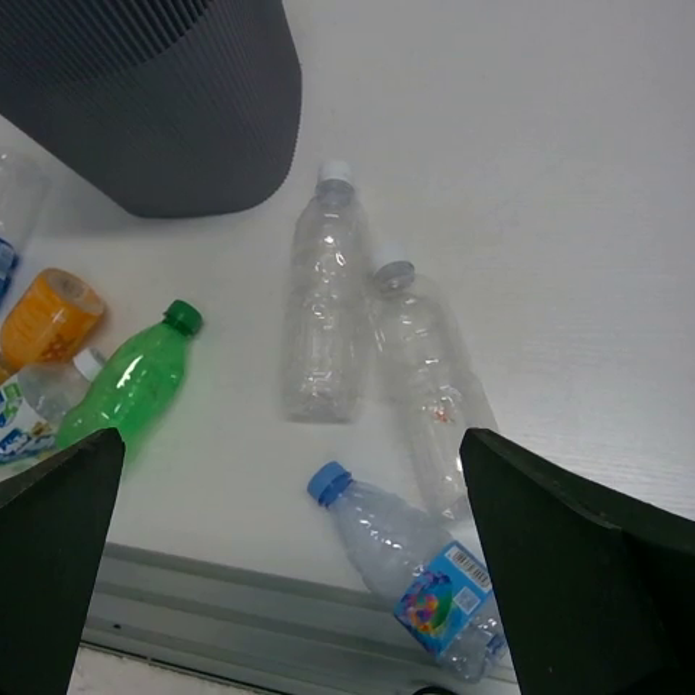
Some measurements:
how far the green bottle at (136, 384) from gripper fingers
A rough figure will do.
0.34 meters
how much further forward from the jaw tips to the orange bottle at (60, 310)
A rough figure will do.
0.27 meters
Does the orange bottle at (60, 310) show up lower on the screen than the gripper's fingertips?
No
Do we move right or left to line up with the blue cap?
Right
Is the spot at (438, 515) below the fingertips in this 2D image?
Yes
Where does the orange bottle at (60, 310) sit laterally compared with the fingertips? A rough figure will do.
Left by 0.20 meters
